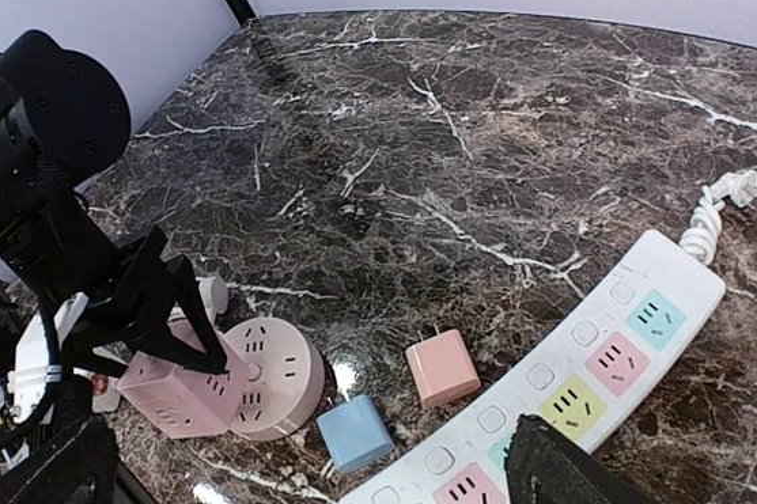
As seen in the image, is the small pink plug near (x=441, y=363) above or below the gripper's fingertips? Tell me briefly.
In the image, the small pink plug near (x=441, y=363) is above the gripper's fingertips.
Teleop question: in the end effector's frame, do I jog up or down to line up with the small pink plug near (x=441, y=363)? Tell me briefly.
Go down.
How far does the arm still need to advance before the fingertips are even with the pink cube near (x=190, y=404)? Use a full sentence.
The forward distance from the fingertips along the approach axis to the pink cube near (x=190, y=404) is 12.8 centimetres.
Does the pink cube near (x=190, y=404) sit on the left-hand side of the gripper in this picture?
yep
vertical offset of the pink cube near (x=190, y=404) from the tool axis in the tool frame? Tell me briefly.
It's 13.7 centimetres down.
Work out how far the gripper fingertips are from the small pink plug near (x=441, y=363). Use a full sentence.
The small pink plug near (x=441, y=363) is located 23.0 centimetres from the end effector's fingertips.
